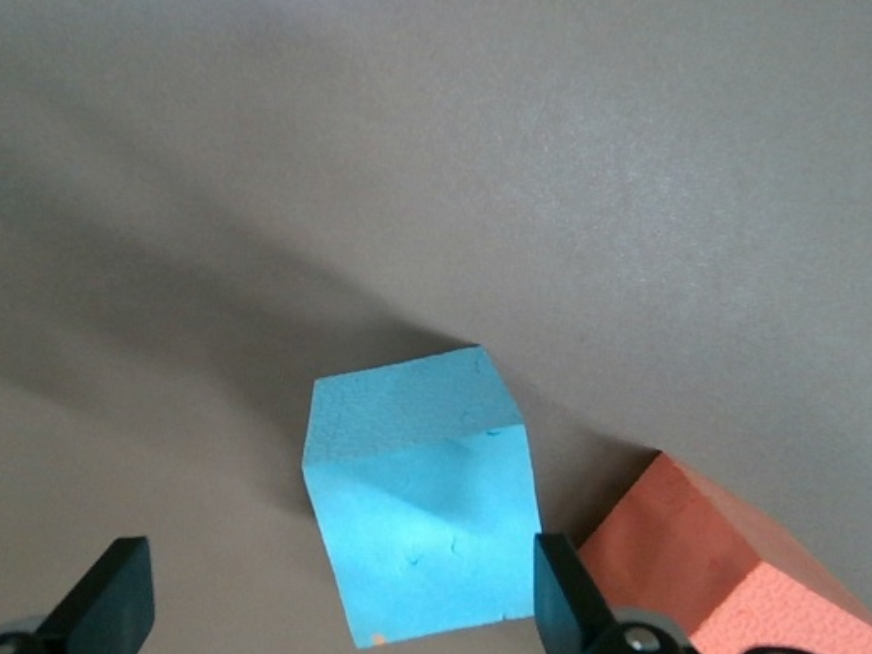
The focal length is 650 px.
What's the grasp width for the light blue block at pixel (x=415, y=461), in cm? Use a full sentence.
The light blue block at pixel (x=415, y=461) is roughly 5.7 cm across.

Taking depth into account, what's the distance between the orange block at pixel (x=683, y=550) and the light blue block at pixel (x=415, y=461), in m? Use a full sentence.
The estimated distance from the light blue block at pixel (x=415, y=461) to the orange block at pixel (x=683, y=550) is 0.099 m.

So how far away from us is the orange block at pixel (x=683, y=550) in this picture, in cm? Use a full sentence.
From the lens, the orange block at pixel (x=683, y=550) is about 20.2 cm away.

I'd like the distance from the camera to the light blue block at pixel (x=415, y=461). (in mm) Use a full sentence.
The camera is separated from the light blue block at pixel (x=415, y=461) by 167 mm.

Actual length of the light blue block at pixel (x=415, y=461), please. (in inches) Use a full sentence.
At its longest, the light blue block at pixel (x=415, y=461) measures roughly 3.1 in.

